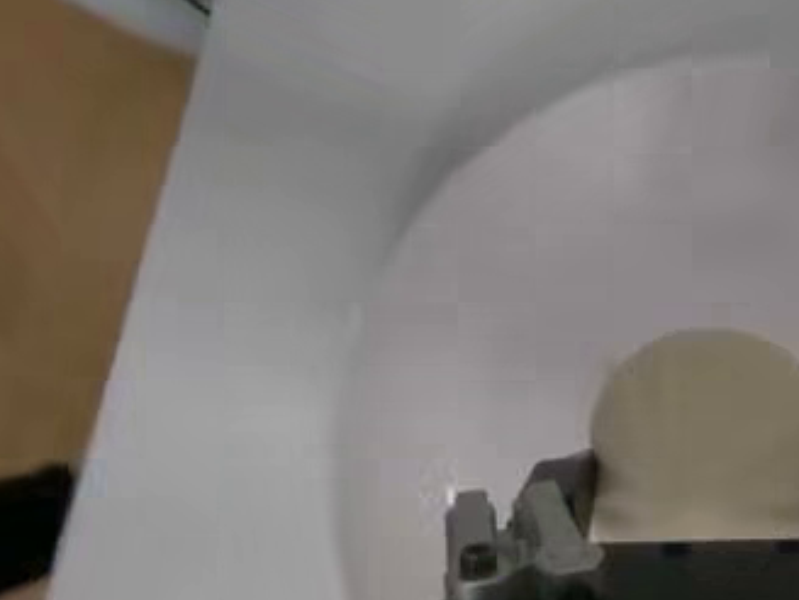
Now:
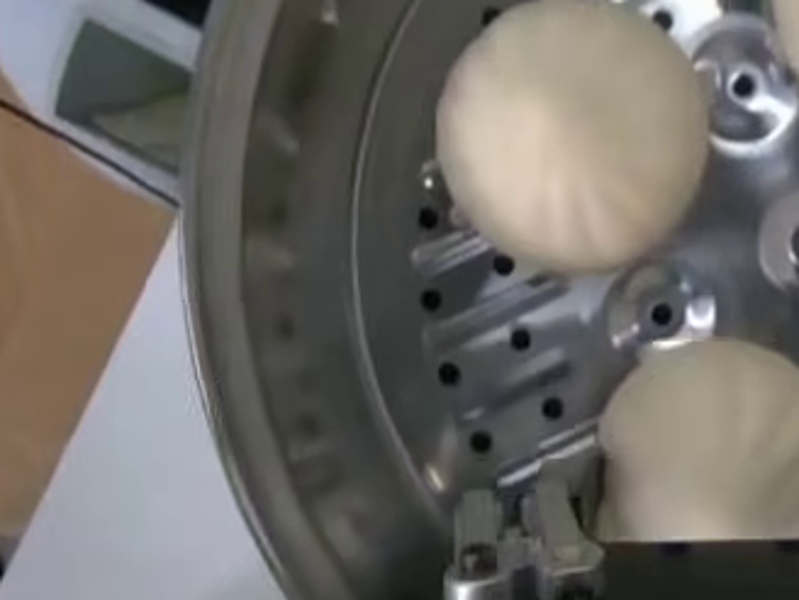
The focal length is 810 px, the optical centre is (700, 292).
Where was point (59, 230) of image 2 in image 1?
[59, 134]
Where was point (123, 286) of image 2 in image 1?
[141, 183]
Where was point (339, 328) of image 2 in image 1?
out of view
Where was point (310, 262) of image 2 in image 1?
out of view
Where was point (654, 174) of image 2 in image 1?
out of view
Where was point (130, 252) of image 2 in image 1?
[142, 145]
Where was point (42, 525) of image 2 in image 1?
[220, 54]
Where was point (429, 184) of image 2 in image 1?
out of view
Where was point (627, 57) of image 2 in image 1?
out of view
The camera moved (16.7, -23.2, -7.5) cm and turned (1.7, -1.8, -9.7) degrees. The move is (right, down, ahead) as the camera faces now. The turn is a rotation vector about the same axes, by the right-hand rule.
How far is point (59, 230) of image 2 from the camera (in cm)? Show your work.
Same point in image 1: (59, 134)
Lens distortion: too large to triangulate
Estimated depth ≈ 120.5 cm
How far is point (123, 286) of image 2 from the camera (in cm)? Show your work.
Same point in image 1: (141, 183)
Lens distortion: small
With the camera's turn undone = (141, 183) rotated by (-1.7, 1.8, 9.7) degrees = (204, 121)
Disparity in y = 121 − 286 = -165 px
Pixels from centre = 121 − 292 = -171 px
Depth = (focal length × move down − pixels from centre × move ahead) ÷ disparity = (810 × (-23.2) − (-171) × (-7.5)) ÷ (-165) = (-18792 − 1282.5) ÷ (-165) = -20074.5 ÷ (-165) = 121.7 cm
